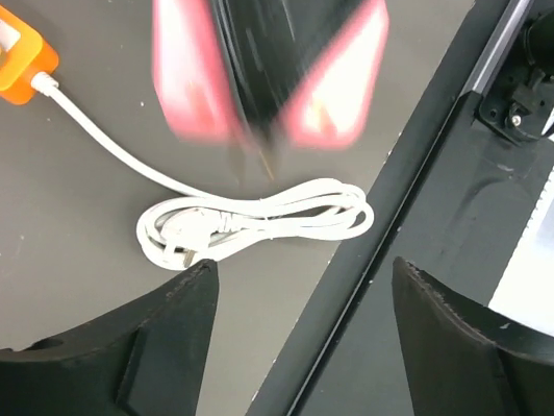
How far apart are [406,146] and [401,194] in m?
0.044

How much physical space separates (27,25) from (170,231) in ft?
0.535

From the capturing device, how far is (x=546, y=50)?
346 millimetres

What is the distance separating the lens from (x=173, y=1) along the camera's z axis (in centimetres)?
10.7

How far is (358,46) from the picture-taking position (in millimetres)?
123

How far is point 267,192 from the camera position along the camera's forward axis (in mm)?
334

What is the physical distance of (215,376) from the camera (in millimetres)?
323

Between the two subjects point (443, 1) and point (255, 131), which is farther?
point (443, 1)

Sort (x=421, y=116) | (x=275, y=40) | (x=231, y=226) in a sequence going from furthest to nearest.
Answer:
(x=421, y=116)
(x=231, y=226)
(x=275, y=40)

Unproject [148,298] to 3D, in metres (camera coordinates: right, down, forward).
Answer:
(-0.033, 0.023, 0.105)

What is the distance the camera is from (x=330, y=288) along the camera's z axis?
348 mm

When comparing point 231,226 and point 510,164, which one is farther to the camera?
point 510,164

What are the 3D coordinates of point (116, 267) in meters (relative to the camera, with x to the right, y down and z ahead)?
(-0.121, 0.045, 0.312)

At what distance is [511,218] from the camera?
0.371 metres

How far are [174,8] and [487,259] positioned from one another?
35.5 cm

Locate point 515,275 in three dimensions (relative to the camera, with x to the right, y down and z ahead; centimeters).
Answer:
(22.8, 6.5, 37.2)

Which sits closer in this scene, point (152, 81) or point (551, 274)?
point (152, 81)

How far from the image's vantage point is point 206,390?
1.055 ft

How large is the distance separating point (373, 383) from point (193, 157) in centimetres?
24.2

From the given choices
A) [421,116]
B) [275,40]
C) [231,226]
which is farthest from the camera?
[421,116]

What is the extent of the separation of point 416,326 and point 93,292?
10.40 inches

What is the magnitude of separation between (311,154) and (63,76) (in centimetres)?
19.7

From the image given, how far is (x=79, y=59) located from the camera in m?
0.311
